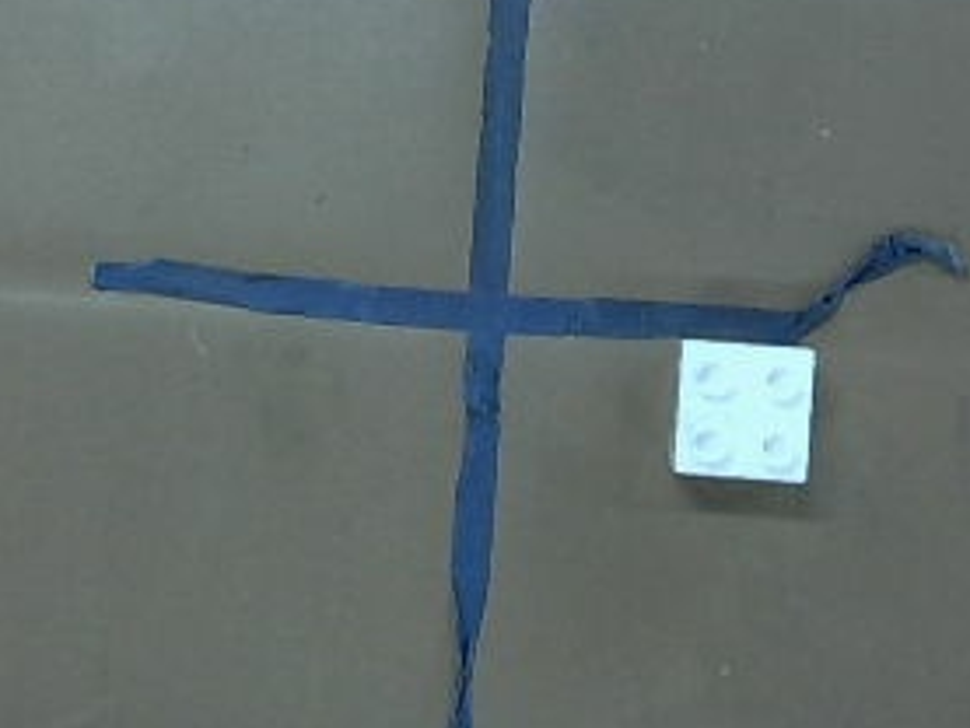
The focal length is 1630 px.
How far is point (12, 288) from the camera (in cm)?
42.2
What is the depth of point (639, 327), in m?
0.412
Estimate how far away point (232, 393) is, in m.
0.417
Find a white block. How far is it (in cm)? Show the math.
Position in the image: (740, 390)
Opposite edges: (676, 406), (809, 417)
Size in the image = √((809 - 676)² + (417 - 406)²) = 133 px
Actual size ≈ 3.2 cm
Distance from the camera = focal length · actual size / size in the image = 1630 · 3.2 / 133 = 39.2 cm
